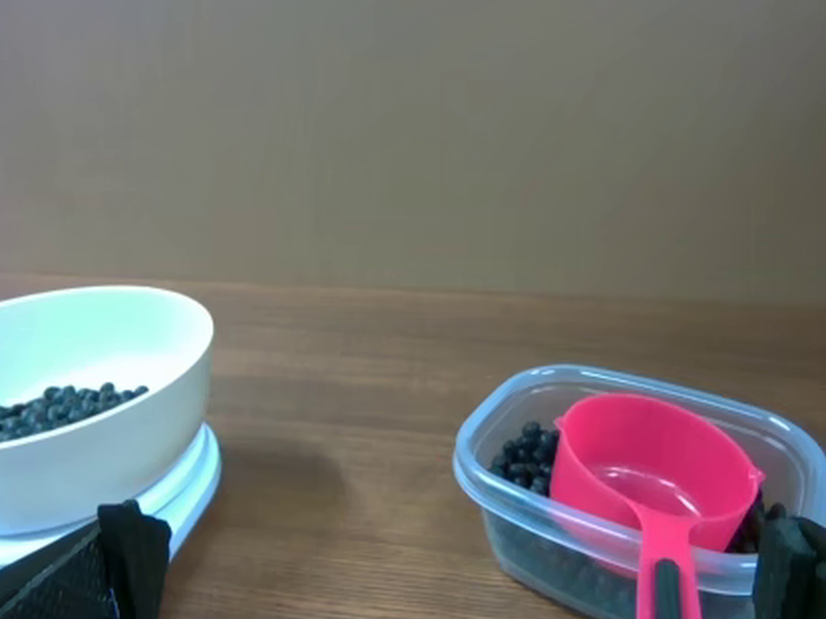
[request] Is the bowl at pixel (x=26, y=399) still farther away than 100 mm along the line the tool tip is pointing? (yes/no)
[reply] yes
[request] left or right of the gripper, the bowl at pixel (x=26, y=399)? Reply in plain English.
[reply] Left for the bowl at pixel (x=26, y=399).
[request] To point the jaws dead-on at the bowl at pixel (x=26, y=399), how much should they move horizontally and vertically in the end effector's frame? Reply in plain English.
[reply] Shift 259 mm to the left and 135 mm down.
